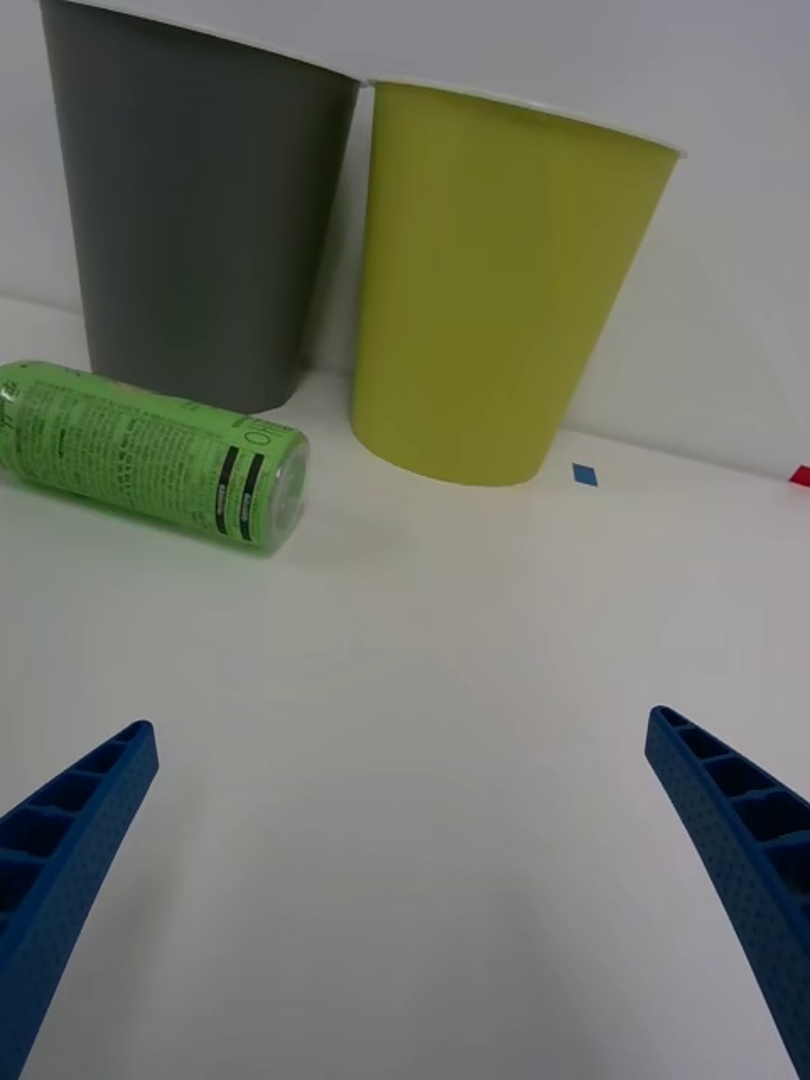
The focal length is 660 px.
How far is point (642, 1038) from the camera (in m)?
0.186
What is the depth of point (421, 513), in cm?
42.7
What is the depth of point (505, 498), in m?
0.471
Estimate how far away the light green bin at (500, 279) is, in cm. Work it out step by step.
Actual size ≈ 22.6 cm
Edge pixels: (437, 477), (529, 111)
Size in the image = sqrt((529 - 437)^2 + (477 - 111)^2) = 377 px
Depth = focal length * actual size / size in the image = 660 * 22.6 / 377 = 39.6 cm
